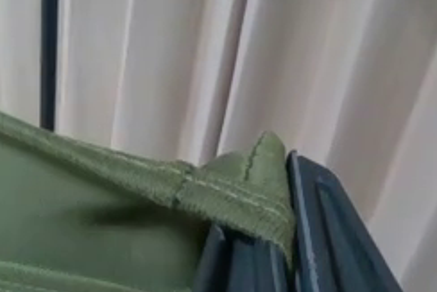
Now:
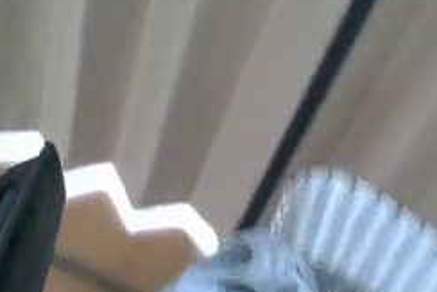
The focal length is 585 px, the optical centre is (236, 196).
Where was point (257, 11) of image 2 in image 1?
out of view
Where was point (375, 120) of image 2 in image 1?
out of view
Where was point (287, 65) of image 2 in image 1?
out of view
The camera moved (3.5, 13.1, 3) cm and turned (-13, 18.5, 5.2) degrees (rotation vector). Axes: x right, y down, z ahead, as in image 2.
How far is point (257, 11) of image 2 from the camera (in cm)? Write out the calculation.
In image 1: out of view, so can't triangulate
Depth by eye ≈ 86.0 cm
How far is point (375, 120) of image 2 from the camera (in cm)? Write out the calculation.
In image 1: out of view, so can't triangulate
Depth by eye ≈ 93.8 cm
